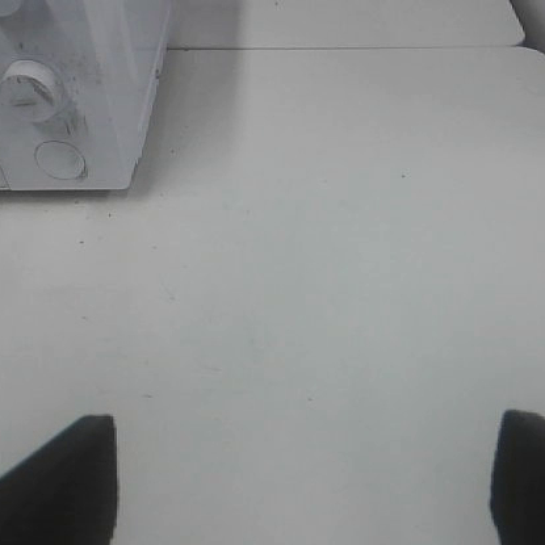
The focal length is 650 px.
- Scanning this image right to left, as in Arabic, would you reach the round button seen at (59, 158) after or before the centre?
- After
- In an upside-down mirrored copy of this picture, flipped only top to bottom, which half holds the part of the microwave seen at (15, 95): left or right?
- Left
